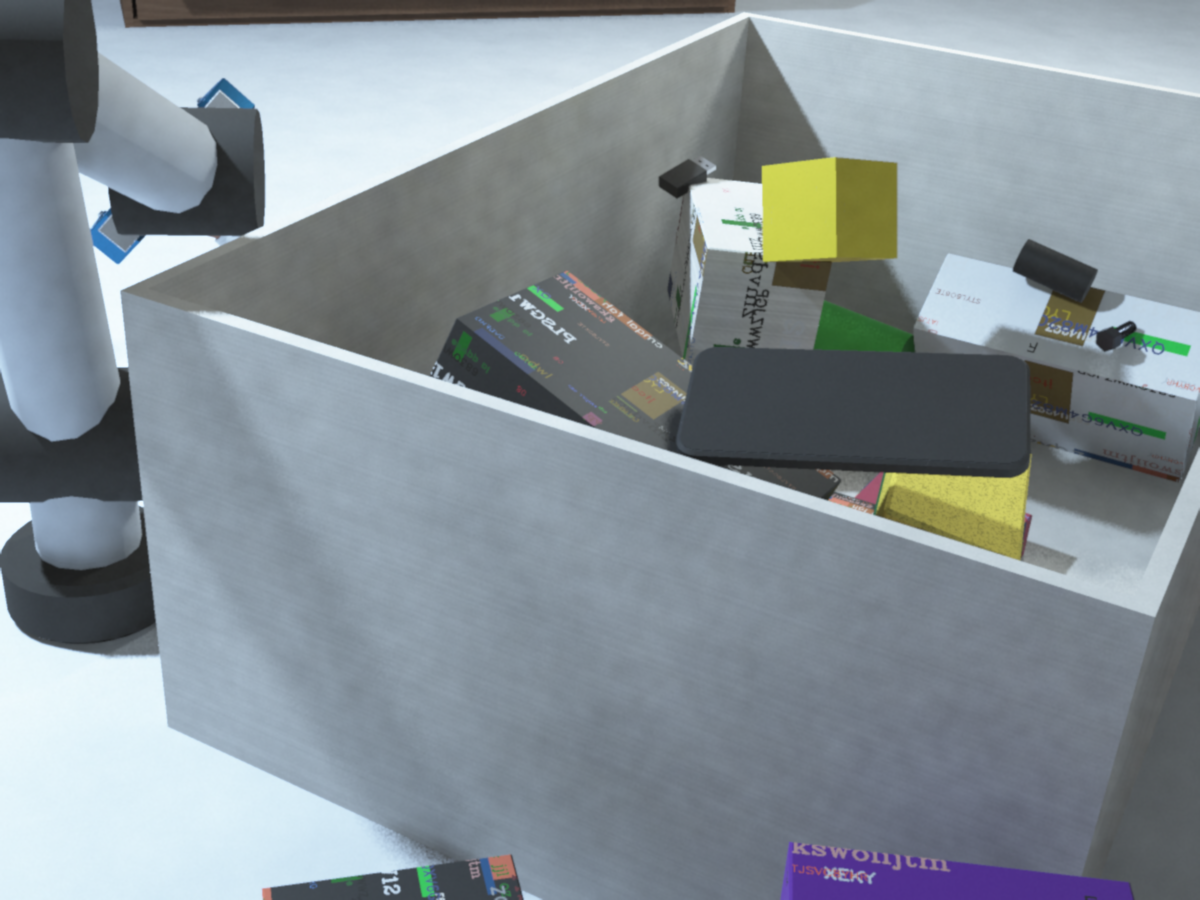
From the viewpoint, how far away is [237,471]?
608mm

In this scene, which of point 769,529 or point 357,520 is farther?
point 357,520

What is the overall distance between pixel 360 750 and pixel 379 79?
44.95 inches

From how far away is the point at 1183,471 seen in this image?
3.124 ft

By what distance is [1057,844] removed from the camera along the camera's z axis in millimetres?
488

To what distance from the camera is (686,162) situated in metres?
0.938

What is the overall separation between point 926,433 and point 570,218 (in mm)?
337

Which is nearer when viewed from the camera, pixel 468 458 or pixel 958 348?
pixel 468 458

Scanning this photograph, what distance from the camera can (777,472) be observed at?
0.678 m

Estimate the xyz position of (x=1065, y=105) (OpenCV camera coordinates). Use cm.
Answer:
(29.9, -22.1, 97.5)

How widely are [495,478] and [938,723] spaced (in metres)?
0.174

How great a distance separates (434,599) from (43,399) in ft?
0.762

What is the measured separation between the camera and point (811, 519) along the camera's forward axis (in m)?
0.483

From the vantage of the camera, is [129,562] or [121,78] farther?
[129,562]

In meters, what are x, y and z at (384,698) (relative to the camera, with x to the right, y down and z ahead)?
(-0.088, 0.102, 0.621)

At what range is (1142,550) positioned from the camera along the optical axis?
88.1cm

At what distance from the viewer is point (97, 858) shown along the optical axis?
0.632m
